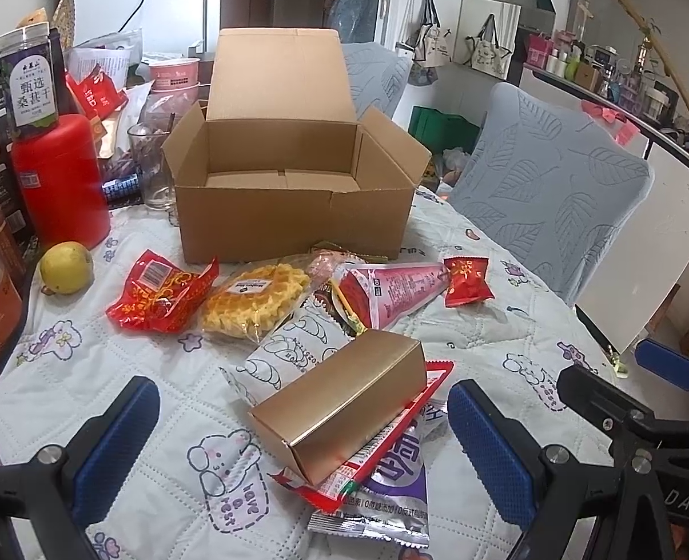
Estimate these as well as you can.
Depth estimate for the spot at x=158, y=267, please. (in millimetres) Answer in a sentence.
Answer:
From the viewpoint of this photo, the spot at x=158, y=267 is 294 mm away.
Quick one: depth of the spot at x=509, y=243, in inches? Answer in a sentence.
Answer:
Looking through the camera, the spot at x=509, y=243 is about 27.9 in away.
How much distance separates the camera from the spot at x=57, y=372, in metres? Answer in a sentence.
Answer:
The depth of the spot at x=57, y=372 is 0.197 m.
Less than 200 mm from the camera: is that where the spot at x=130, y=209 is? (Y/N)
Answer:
N
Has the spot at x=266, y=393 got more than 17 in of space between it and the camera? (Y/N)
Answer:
N
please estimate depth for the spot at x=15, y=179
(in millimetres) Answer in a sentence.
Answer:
Along the camera's viewing axis, the spot at x=15, y=179 is 275 mm out.
